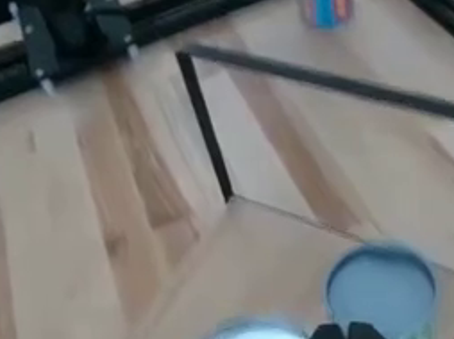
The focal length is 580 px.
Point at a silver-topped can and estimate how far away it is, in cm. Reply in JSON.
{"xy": [383, 279], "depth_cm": 32.9}
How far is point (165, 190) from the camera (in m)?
0.55
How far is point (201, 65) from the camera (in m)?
0.66
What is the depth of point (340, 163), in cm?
52.8
